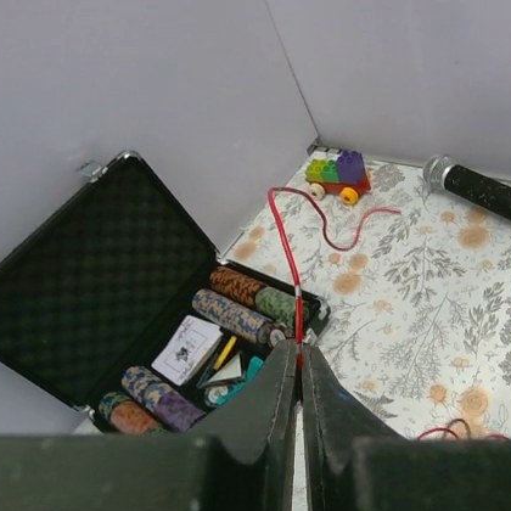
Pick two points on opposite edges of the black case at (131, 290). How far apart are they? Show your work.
True size ≈ 30.0 cm
Edges: (35, 382), (198, 228)
Size in the image = √((198 - 35)² + (382 - 228)²) = 224 px
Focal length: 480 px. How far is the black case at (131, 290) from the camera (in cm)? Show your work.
Depth = focal length · true size / size in the image = 480 · 30.0 / 224 = 64.3 cm
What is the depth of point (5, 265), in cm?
54.6
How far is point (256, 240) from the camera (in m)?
0.795
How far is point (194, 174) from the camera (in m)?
0.738
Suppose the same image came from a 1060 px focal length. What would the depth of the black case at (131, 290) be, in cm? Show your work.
Depth = focal length · true size / size in the image = 1060 · 30.0 / 224 = 142.0 cm
